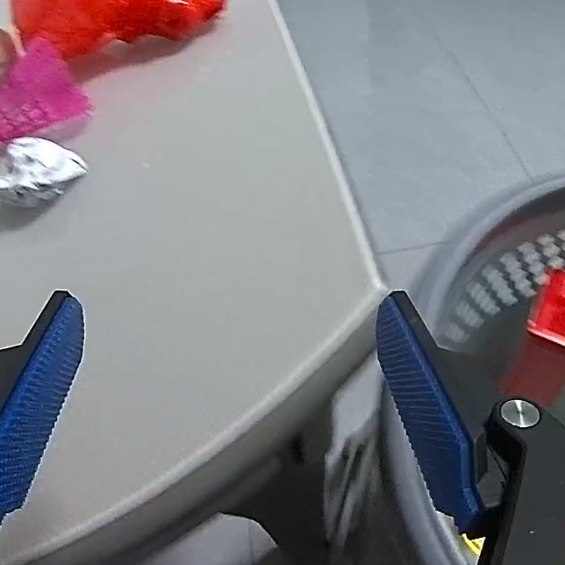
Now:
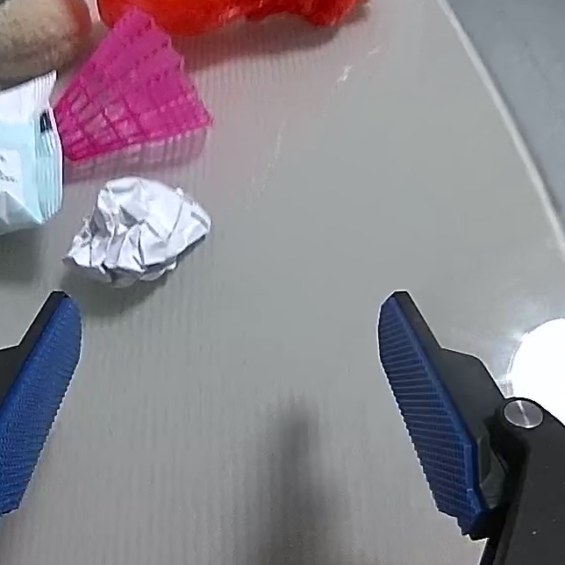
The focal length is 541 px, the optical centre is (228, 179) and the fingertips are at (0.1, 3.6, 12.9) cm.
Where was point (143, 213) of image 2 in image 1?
[39, 156]
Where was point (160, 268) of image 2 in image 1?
[50, 189]
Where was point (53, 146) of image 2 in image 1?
out of view
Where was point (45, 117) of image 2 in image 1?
out of view
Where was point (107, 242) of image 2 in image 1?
[16, 175]
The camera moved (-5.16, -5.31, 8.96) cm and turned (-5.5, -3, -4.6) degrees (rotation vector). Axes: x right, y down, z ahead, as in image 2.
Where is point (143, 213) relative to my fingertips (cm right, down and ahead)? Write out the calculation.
Match in image 1: (39, 156)
Lens distortion: small
Without the rotation = (39, 156) rotated by (5.5, 3, 4.6) degrees = (73, 91)
Parallax in y = 91 - 213 = -122 px
Pixels from centre = 91 - 179 = -88 px
Depth = (focal length * move down - pixels from centre * move ahead) / parallax = (541 * (-5.31) - (-88) * 8.96) / (-122) = (-2872.71 - (-788.48)) / (-122) = -2084.23 / (-122) = 17.1 cm
Right of the camera = (x - centre x) * depth / focal length = (143 - 228) * 17.1 / 541 = -2.7 cm
Down from the camera = (y - centre y) * depth / focal length = (213 - 179) * 17.1 / 541 = 1.1 cm
Offset = (right, down, depth) - fingertips = (-2.7, 1.1, 17.1) - (0.1, 3.6, 12.9) = (-2.8, -2.5, 4.2) cm
Is that point where the fingertips would close? no
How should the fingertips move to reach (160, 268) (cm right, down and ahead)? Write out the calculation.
Match in image 1: (50, 189)
Lens distortion: small
Without the rotation = (50, 189) rotated by (5.5, 3, 4.6) degrees = (82, 124)
Parallax in y = 124 - 268 = -144 px
Pixels from centre = 124 - 179 = -55 px
Depth = (focal length * move down - pixels from centre * move ahead) / parallax = (541 * (-5.31) - (-55) * 8.96) / (-144) = (-2872.71 - (-492.8)) / (-144) = -2379.91 / (-144) = 16.5 cm
Right of the camera = (x - centre x) * depth / focal length = (160 - 228) * 16.5 / 541 = -2.1 cm
Down from the camera = (y - centre y) * depth / focal length = (268 - 179) * 16.5 / 541 = 2.7 cm
Offset = (right, down, depth) - fingertips = (-2.1, 2.7, 16.5) - (0.1, 3.6, 12.9) = (-2.2, -0.9, 3.6) cm
Is that point where the fingertips would close? no
